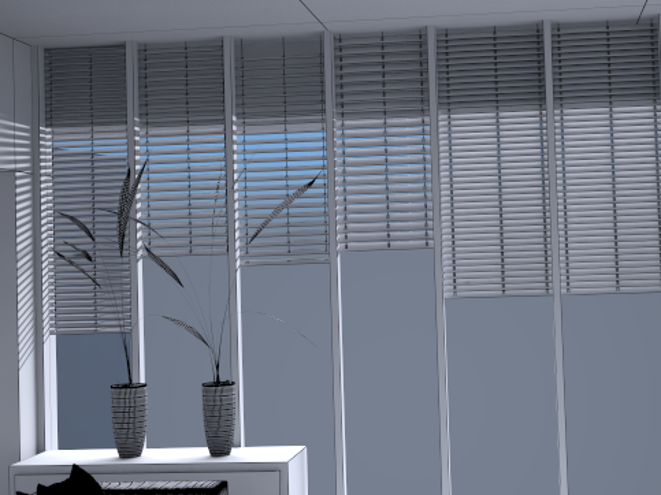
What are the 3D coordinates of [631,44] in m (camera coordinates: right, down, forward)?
(1.89, -1.27, 7.42)

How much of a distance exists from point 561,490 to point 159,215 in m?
3.09

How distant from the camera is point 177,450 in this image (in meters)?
7.64

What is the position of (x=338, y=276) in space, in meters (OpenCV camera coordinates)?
(0.06, 0.18, 7.61)

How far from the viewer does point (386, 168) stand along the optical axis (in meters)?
7.66

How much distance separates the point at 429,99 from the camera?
24.6 ft

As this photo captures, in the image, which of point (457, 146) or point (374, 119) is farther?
point (374, 119)

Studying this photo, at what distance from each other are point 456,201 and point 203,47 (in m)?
1.94

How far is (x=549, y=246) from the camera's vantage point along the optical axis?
748 cm

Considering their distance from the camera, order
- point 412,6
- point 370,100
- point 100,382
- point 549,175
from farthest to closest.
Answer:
point 100,382 > point 370,100 > point 549,175 > point 412,6

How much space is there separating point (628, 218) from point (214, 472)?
294 cm

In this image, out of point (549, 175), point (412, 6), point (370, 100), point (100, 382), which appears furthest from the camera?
point (100, 382)

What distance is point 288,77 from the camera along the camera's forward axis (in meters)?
7.75

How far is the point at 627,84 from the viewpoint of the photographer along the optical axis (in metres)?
7.41

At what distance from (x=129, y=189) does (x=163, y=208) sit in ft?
1.54

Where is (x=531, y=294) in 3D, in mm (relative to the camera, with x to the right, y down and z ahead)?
(1259, 294, 7487)

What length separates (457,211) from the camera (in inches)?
298

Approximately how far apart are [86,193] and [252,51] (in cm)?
143

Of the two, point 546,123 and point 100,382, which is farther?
point 100,382

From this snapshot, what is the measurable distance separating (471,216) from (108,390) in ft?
43.7

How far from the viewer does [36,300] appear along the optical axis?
7906mm

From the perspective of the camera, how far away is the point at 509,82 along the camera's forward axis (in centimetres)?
754

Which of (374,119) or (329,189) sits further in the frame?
(374,119)
